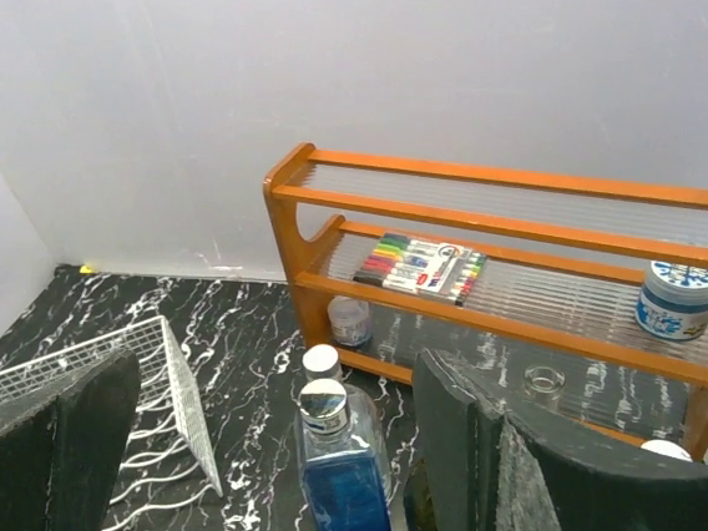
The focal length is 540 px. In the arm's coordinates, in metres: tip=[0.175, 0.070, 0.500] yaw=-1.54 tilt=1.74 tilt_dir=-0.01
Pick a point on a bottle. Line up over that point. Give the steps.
Bottle: pixel (338, 430)
Going straight down, the gripper lands: below the picture
Offset right in the picture ≈ -0.008 m
Offset up in the picture ≈ 0.120 m
Picture right, in the arm's axes = (cos(yaw), sin(yaw)) = (cos(-1.54), sin(-1.54)) = (0.031, -1.000)
Picture up, in the arm's axes = (-sin(yaw), cos(yaw)) = (1.000, 0.031)
Move = offset right · picture right + offset up · picture up = -0.008 · (0.031, -1.000) + 0.120 · (1.000, 0.031) = (0.120, 0.012) m
Target = tip + move = (0.175, 0.070) + (0.120, 0.012) = (0.295, 0.082) m
Distance to move = √(0.120² + 0.012²) = 0.121 m
Lined up to begin with (within 0.02 m)? 0.121 ≥ 0.02, so no
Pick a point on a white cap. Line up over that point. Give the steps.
White cap: pixel (320, 362)
Going straight down, the gripper lands: below the picture
Offset right in the picture ≈ -0.026 m
Offset up in the picture ≈ 0.238 m
Picture right, in the arm's axes = (cos(yaw), sin(yaw)) = (cos(-1.54), sin(-1.54)) = (0.031, -1.000)
Picture up, in the arm's axes = (-sin(yaw), cos(yaw)) = (1.000, 0.031)
Move = offset right · picture right + offset up · picture up = -0.026 · (0.031, -1.000) + 0.238 · (1.000, 0.031) = (0.237, 0.033) m
Target = tip + move = (0.175, 0.070) + (0.237, 0.033) = (0.412, 0.103) m
Distance to move = √(0.237² + 0.033²) = 0.239 m
Lined up to begin with (within 0.02 m)? 0.239 ≥ 0.02, so no
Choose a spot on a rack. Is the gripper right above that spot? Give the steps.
Rack: pixel (566, 231)
Going straight down, the gripper lands: below the picture
Offset right in the picture ≈ 0.208 m
Offset up in the picture ≈ 0.297 m
Picture right, in the arm's axes = (cos(yaw), sin(yaw)) = (cos(-1.54), sin(-1.54)) = (0.031, -1.000)
Picture up, in the arm's axes = (-sin(yaw), cos(yaw)) = (1.000, 0.031)
Move = offset right · picture right + offset up · picture up = 0.208 · (0.031, -1.000) + 0.297 · (1.000, 0.031) = (0.303, -0.199) m
Target = tip + move = (0.175, 0.070) + (0.303, -0.199) = (0.478, -0.129) m
Distance to move = √(0.303² + (-0.199)²) = 0.363 m
Lined up (within 0.02 m)? 0.363 ≥ 0.02, so no
